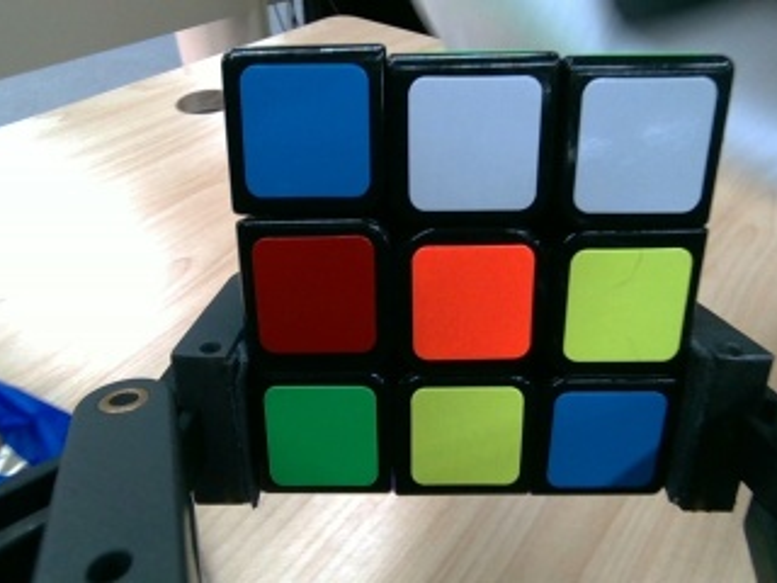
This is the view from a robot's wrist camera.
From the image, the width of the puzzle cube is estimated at 63 millimeters.
